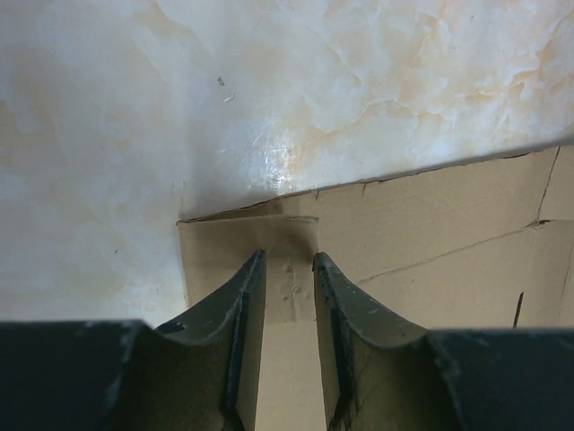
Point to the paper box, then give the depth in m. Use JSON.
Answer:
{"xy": [430, 242], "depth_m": 0.218}

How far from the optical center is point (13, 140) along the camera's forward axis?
0.114 metres

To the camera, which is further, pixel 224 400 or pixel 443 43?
pixel 443 43

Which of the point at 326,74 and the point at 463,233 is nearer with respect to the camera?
the point at 326,74

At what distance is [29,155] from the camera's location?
0.117 metres

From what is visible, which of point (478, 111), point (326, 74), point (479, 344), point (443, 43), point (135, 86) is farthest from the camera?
point (478, 111)

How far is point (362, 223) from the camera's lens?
0.621ft

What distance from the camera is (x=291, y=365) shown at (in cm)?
19.9

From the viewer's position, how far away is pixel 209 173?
5.71 inches

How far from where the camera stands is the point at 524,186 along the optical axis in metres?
0.240

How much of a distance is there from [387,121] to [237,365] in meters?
0.143

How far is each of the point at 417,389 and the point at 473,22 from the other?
0.201m

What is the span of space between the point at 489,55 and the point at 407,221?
0.101m

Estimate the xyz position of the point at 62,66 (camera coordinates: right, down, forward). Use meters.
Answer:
(-0.075, -0.049, 0.113)

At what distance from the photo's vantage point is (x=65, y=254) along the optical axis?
0.131 m

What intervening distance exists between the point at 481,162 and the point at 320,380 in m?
0.166

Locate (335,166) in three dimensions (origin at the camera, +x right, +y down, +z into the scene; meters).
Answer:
(0.022, -0.024, 0.171)

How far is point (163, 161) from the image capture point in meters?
0.136
